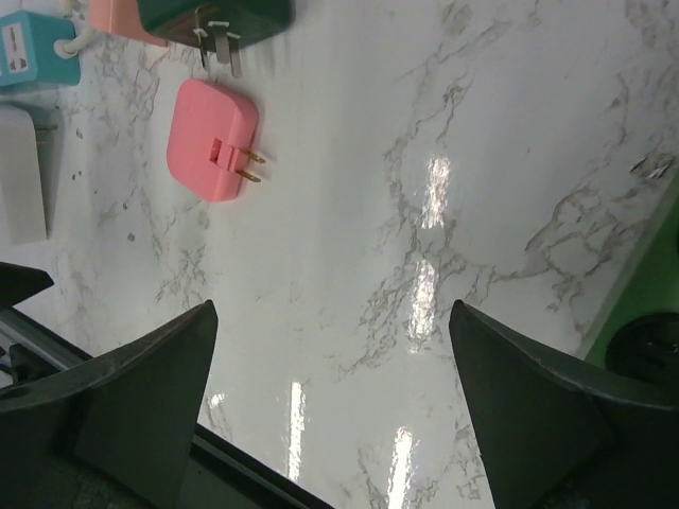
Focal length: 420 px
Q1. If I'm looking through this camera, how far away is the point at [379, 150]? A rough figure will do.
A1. 20 centimeters.

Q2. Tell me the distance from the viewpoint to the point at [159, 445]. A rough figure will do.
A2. 10 centimeters.

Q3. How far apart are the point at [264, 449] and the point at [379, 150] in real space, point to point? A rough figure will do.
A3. 22 centimeters.

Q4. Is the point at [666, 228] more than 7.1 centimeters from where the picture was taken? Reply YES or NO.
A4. YES.

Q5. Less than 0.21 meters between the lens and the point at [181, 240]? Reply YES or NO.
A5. NO.

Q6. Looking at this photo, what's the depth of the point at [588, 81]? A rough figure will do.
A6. 15 centimeters.

